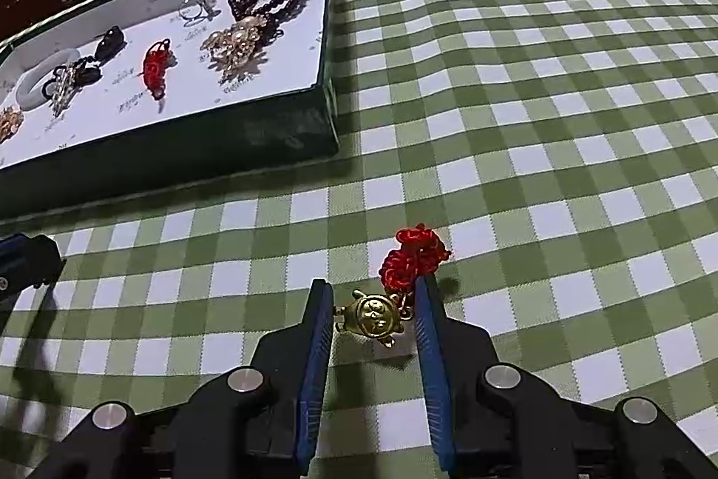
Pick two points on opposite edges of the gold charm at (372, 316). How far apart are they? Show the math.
Physical size ≈ 1.8 cm
Edge pixels: (344, 306), (403, 327)
Size in pixels = √((403 − 344)² + (327 − 306)²) = 63 px
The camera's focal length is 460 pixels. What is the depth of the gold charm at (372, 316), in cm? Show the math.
Distance from the camera = focal length × physical size ÷ size in pixels = 460 × 1.8 ÷ 63 = 13.1 cm
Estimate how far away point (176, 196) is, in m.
0.188
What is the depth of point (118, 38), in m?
0.303
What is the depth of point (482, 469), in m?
0.062
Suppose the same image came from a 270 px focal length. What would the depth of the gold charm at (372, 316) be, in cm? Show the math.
Distance from the camera = focal length × physical size ÷ size in pixels = 270 × 1.8 ÷ 63 = 7.7 cm
